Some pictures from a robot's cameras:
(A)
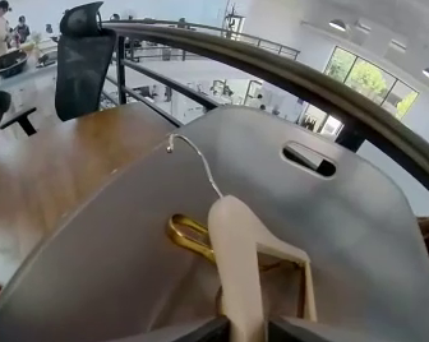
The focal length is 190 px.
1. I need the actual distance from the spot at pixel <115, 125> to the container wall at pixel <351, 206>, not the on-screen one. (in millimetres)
704
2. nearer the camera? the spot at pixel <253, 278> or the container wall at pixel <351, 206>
spot at pixel <253, 278>
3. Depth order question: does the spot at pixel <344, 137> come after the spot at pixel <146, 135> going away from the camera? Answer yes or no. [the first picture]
no
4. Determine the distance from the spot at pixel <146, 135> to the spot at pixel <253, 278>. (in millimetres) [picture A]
601
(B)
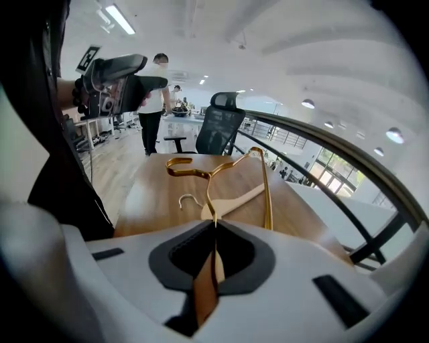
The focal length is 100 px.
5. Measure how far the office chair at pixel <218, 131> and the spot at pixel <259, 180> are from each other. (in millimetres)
698
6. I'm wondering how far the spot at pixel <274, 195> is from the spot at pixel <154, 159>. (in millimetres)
497
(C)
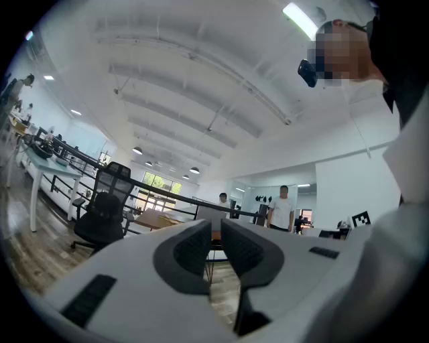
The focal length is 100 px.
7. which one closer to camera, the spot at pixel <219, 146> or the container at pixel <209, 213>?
container at pixel <209, 213>
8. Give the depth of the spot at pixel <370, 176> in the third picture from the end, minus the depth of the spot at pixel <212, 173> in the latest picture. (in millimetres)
-5708
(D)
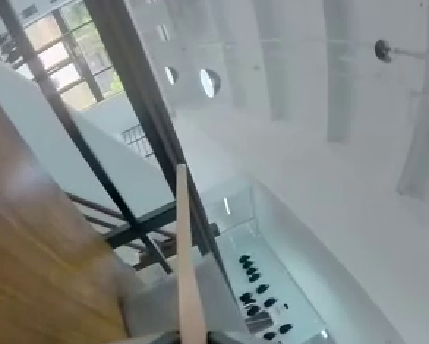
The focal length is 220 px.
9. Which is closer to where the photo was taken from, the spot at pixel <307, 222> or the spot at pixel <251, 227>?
spot at pixel <307, 222>
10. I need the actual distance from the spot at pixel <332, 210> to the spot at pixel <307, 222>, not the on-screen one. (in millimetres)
387
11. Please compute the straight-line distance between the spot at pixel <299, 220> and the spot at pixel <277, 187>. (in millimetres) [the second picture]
160
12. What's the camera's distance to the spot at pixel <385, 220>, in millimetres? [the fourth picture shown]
2264
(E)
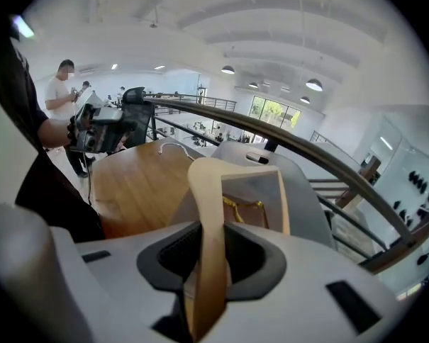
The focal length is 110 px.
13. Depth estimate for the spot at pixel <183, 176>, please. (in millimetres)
511
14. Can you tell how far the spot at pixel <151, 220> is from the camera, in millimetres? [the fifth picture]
311
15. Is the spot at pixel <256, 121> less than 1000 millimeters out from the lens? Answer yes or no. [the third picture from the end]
no
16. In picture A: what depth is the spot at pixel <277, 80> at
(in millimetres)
490
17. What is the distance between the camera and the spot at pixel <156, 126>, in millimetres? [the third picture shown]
4632
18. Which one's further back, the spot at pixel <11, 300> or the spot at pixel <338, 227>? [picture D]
spot at pixel <338, 227>
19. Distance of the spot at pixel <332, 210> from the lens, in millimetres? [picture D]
2618
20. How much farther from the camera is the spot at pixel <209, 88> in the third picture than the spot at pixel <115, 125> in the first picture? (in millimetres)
1628
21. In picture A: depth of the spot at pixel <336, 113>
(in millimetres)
403
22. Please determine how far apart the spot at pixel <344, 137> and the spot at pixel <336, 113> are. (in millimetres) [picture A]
59
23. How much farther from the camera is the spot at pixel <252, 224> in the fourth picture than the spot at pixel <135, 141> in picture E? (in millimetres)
3909
